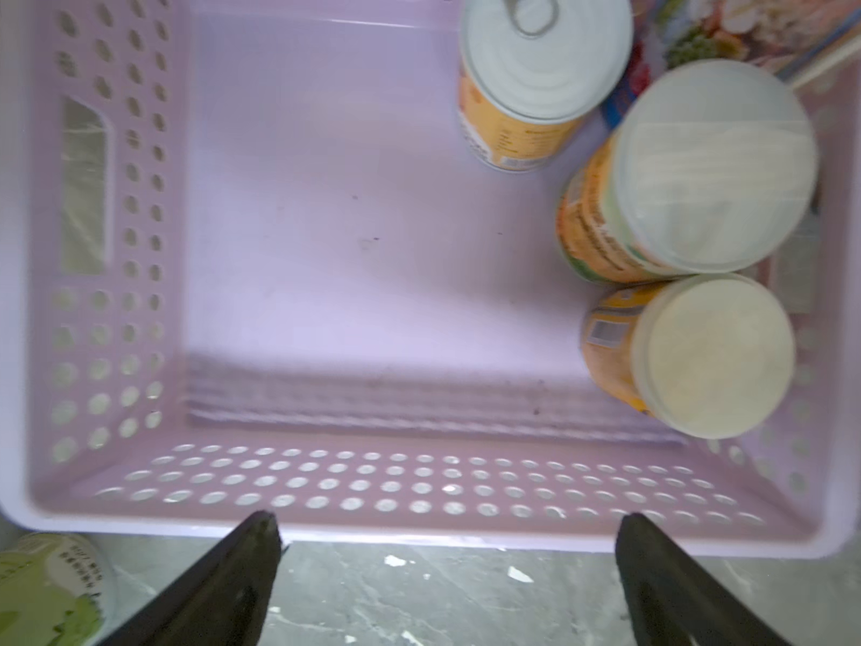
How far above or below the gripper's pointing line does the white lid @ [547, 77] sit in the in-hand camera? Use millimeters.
up by 107
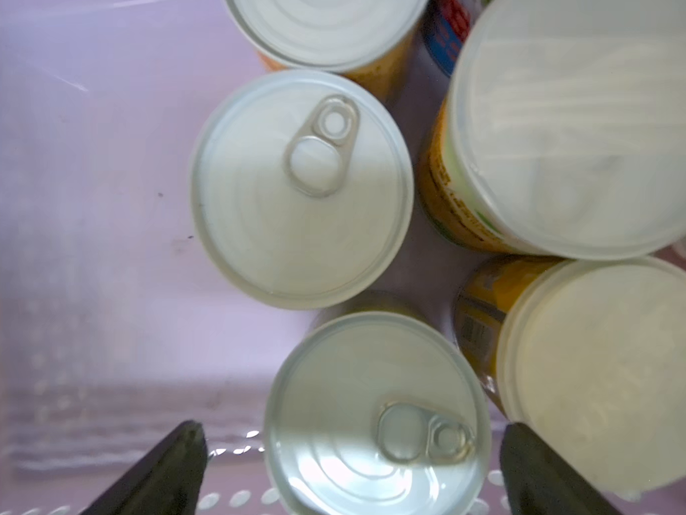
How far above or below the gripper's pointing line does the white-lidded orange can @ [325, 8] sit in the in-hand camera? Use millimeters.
up by 104
